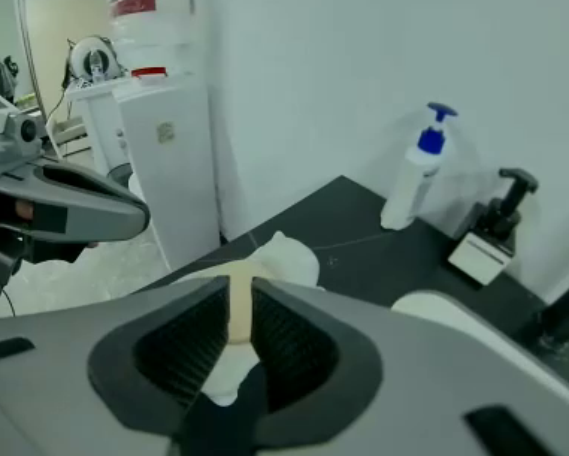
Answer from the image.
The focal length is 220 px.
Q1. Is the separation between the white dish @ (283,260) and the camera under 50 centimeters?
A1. Yes.

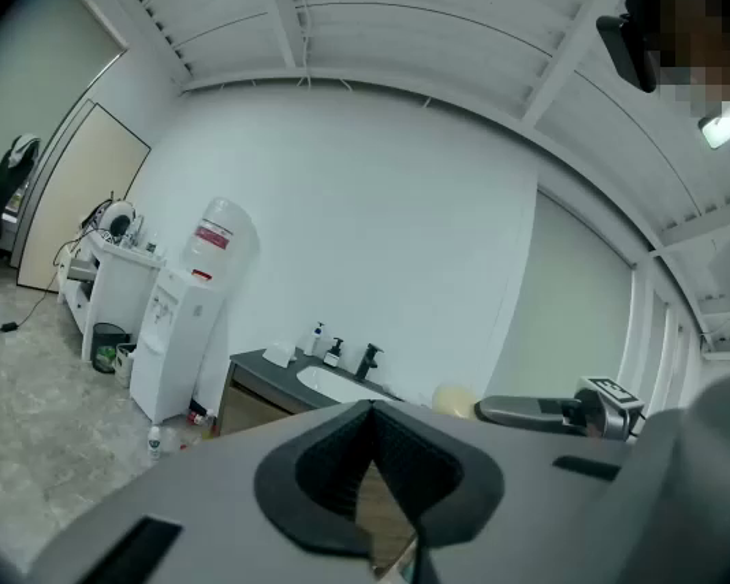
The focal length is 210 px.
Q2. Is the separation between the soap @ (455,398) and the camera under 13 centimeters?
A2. No.

